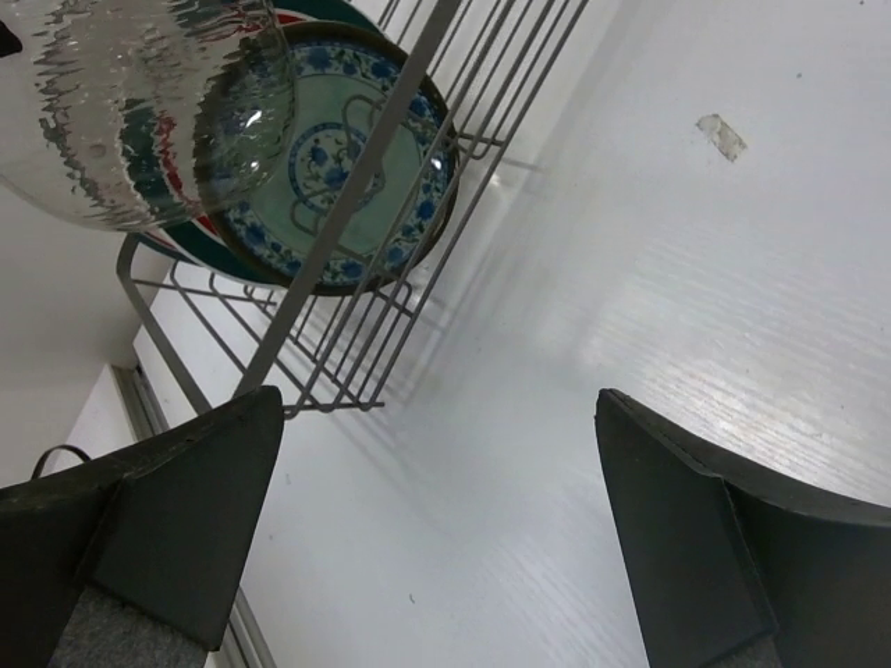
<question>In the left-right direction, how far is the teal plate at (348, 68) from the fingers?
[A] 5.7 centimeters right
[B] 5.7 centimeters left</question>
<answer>[B]</answer>
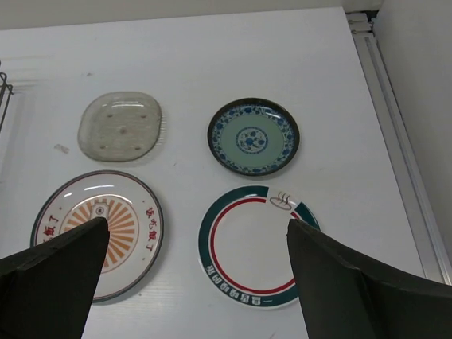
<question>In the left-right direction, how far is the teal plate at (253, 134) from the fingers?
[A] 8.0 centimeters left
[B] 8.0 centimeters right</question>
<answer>[B]</answer>
